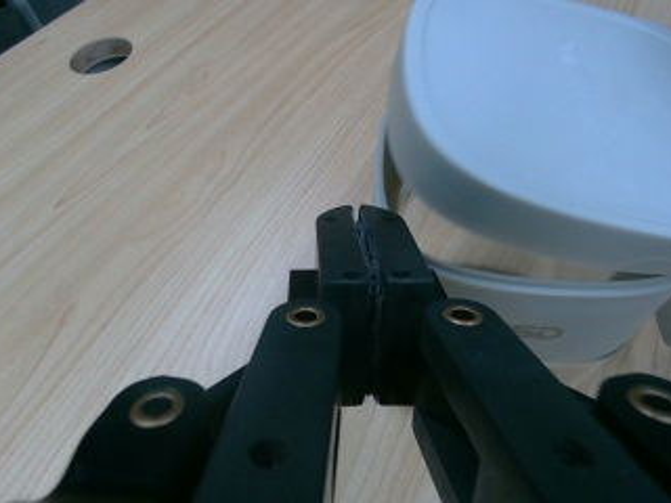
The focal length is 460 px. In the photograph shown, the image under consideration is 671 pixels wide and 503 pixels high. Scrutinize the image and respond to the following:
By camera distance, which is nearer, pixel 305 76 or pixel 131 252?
pixel 131 252

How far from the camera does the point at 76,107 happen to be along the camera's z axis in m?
0.32

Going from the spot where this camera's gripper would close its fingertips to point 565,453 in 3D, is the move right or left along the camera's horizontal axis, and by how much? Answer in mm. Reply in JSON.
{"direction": "right", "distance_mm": 18}

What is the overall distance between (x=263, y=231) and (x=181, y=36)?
213mm

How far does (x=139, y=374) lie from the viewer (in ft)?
0.67

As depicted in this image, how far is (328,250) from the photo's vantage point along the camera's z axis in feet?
0.32

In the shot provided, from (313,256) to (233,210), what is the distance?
0.183ft

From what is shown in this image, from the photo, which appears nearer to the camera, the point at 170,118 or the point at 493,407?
the point at 493,407

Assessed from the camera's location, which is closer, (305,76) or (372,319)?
(372,319)

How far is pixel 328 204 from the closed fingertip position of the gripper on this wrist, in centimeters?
14.2

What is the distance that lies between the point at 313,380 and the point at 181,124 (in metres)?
0.28

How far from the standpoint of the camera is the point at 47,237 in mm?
252

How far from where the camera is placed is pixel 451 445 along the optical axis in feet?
0.24

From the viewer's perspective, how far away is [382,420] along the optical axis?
184 mm

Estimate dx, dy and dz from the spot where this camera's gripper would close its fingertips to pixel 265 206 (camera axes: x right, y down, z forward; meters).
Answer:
(-0.046, -0.027, 0.141)

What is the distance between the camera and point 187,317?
217 mm

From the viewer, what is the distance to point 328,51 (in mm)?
329

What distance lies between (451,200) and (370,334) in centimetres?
3.9

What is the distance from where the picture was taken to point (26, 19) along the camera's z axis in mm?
1353

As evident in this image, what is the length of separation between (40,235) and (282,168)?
0.14 meters

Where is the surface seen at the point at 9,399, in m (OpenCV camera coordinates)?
(-0.147, 0.067, 0.199)

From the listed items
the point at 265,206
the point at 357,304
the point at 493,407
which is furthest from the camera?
the point at 265,206

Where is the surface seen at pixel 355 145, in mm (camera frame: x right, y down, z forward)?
(12, -63, 274)

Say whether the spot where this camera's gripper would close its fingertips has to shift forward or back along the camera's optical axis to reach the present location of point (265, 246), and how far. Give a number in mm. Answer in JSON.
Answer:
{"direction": "forward", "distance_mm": 126}

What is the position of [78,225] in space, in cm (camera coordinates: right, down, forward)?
(-14.7, -1.5, 25.5)

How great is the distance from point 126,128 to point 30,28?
147.0cm

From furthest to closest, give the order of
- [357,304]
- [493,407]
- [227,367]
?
[227,367]
[357,304]
[493,407]
